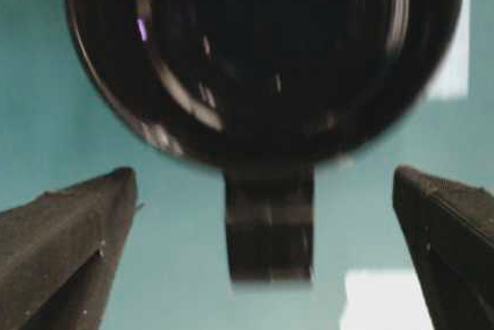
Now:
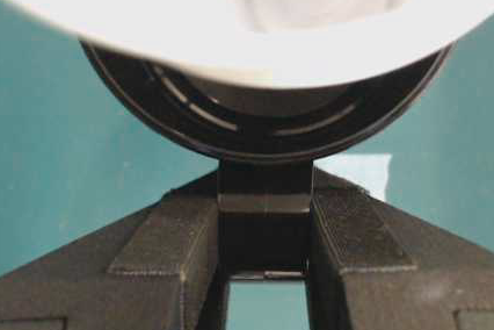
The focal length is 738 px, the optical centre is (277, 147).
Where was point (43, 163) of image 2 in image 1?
out of view
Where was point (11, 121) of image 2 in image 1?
out of view
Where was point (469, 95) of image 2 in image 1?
out of view
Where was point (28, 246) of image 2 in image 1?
out of view
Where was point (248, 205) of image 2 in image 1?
moved
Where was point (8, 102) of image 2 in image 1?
out of view
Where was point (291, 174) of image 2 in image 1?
moved
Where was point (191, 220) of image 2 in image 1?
on the gripper
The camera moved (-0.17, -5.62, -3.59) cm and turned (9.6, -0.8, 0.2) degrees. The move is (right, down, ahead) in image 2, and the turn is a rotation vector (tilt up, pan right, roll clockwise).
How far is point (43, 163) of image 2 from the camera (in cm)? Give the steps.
Match in image 1: out of view, so can't triangulate
Depth by eye: about 24.5 cm
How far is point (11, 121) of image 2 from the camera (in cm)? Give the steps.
Match in image 1: out of view, so can't triangulate
Depth by eye: about 24.6 cm
